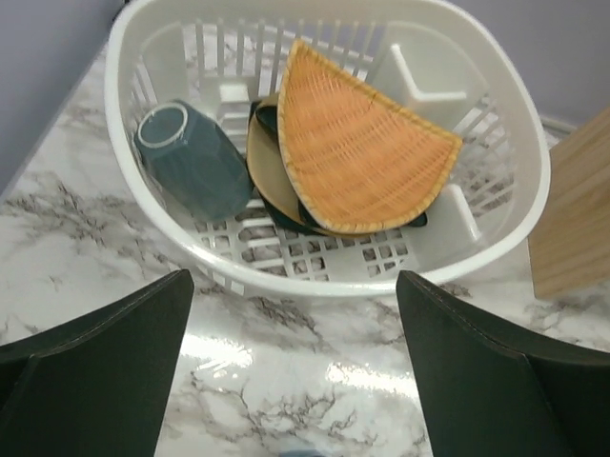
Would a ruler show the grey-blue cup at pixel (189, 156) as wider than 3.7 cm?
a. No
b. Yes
b
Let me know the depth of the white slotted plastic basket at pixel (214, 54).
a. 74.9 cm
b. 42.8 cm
b
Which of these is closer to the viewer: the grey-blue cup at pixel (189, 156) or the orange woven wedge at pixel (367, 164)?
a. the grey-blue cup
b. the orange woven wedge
a
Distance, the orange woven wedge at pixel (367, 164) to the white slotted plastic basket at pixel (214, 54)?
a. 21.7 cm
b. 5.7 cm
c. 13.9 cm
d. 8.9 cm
a
